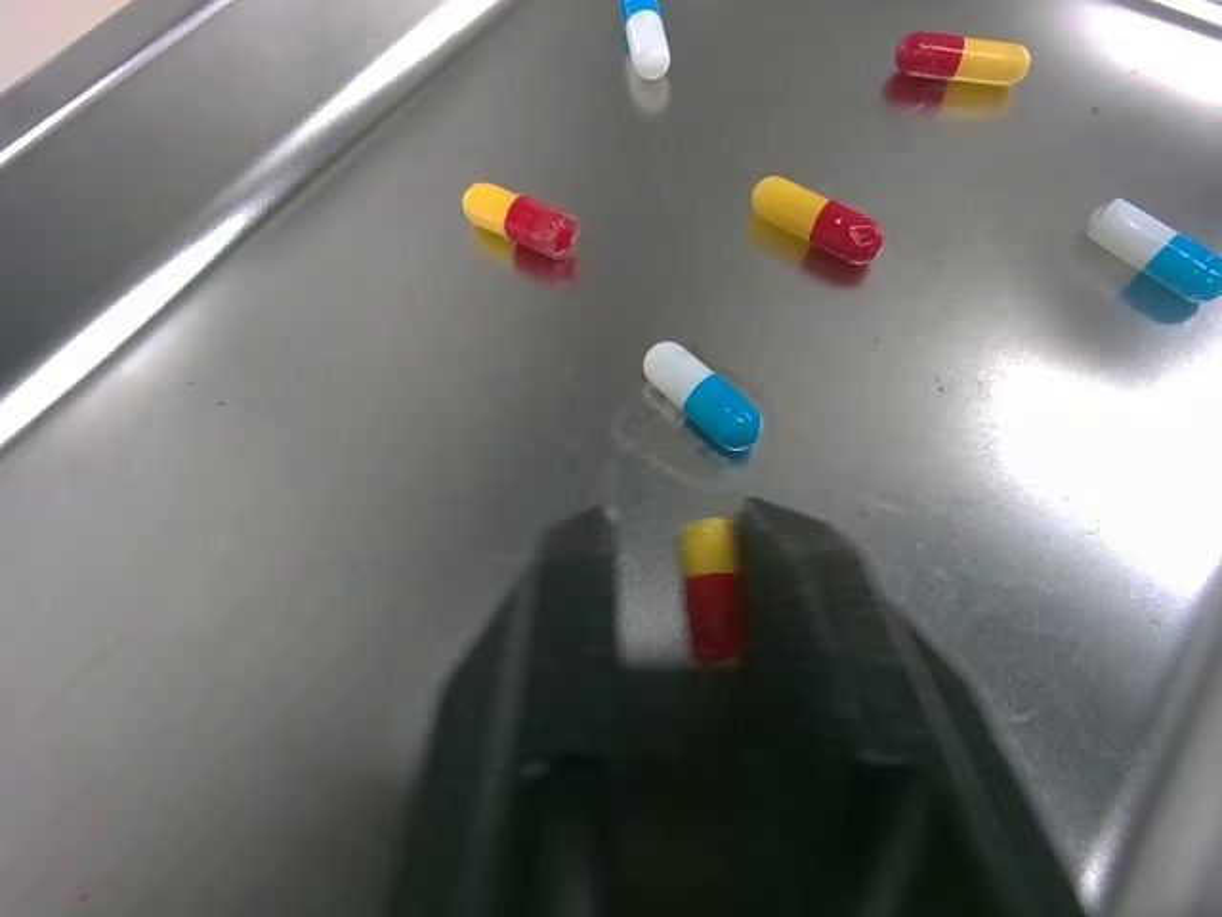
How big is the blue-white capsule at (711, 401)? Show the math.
True size: about 2.1 cm
Endpoints: (654, 348), (754, 442)
Apparent size = sqrt((754 - 654)^2 + (442 - 348)^2) = 137 px
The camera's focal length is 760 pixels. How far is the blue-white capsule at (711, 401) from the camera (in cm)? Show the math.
Distance = focal length * true size / apparent size = 760 * 2.1 / 137 = 11.6 cm
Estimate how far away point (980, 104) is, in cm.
13.7
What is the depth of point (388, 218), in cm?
13.1
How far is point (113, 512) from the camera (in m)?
0.109
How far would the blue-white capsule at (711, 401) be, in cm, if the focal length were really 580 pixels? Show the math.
Distance = focal length * true size / apparent size = 580 * 2.1 / 137 = 8.9 cm
